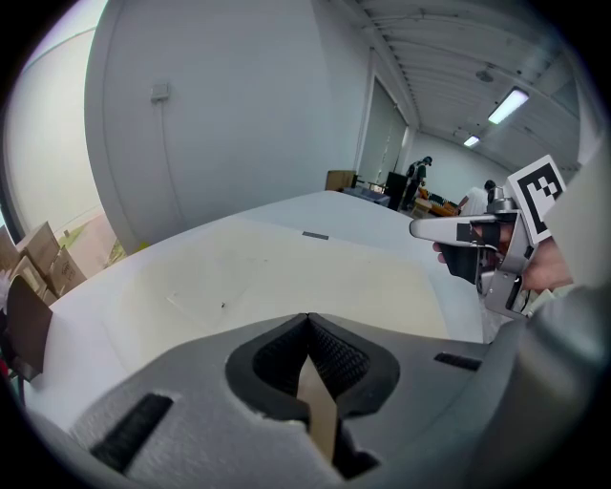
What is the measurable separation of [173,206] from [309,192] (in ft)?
3.527

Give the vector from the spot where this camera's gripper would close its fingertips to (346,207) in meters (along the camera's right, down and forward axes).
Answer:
(0.132, -0.179, 0.371)

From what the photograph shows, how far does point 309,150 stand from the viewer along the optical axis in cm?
106.4

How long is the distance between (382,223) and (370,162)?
226.0 cm

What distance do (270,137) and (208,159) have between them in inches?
16.32

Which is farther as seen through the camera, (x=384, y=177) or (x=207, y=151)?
(x=384, y=177)

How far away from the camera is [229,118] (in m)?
0.564

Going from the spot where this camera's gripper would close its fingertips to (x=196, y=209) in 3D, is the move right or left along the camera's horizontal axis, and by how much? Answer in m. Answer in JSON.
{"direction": "left", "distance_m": 0.625}

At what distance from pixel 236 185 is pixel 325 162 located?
879 mm

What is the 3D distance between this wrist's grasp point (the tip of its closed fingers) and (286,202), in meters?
0.413

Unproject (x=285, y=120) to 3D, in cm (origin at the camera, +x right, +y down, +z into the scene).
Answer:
(-13.3, -82.7, 78.6)

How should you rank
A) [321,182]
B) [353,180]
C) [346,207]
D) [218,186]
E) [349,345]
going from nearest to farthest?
1. [349,345]
2. [346,207]
3. [218,186]
4. [321,182]
5. [353,180]

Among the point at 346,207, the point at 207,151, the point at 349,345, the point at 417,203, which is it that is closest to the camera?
the point at 349,345

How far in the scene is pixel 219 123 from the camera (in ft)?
1.782

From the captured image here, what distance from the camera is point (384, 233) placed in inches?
14.25

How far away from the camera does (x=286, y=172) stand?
1022 mm

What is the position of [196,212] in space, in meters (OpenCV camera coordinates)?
(-0.622, -0.179, 0.693)

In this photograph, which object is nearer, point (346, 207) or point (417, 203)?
point (346, 207)

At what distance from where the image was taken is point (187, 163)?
0.542m

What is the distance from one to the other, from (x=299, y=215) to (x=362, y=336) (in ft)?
1.187

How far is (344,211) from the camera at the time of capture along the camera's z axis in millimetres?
451

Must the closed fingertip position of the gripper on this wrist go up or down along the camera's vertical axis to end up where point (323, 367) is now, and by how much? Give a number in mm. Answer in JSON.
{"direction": "down", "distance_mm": 27}

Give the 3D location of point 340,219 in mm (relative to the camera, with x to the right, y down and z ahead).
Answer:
(99, -71, 404)

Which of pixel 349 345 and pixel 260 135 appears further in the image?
pixel 260 135

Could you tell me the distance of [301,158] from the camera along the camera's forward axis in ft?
3.427

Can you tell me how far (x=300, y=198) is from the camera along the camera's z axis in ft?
1.706

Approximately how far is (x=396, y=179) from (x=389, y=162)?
83.9 centimetres
